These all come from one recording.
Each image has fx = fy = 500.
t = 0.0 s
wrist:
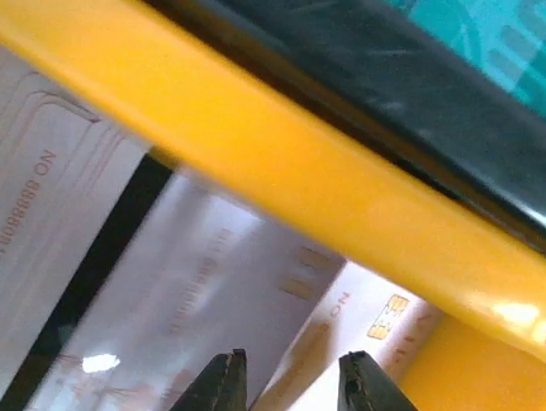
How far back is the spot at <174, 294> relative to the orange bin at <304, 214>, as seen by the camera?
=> Approximately 57 mm.
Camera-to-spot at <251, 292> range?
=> I'd estimate 104 mm.
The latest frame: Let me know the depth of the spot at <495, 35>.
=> Around 99 mm.
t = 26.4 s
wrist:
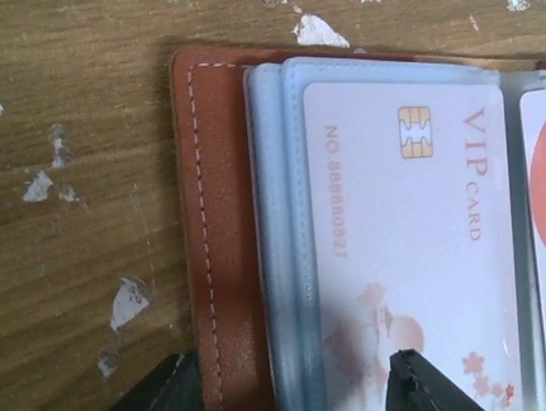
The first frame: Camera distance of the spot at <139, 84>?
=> About 42 mm from the camera.
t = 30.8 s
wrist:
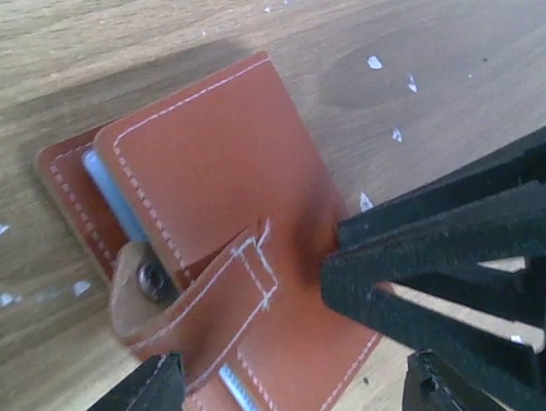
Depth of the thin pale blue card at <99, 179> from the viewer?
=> The thin pale blue card at <99, 179> sits about 128 mm away.
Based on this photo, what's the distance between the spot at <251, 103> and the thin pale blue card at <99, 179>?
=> Close to 49 mm.
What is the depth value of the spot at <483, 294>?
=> Depth: 157 mm.
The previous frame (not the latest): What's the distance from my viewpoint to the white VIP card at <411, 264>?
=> About 108 mm.
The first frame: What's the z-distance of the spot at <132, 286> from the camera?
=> The spot at <132, 286> sits about 103 mm away.
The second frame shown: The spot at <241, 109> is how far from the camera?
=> About 97 mm.
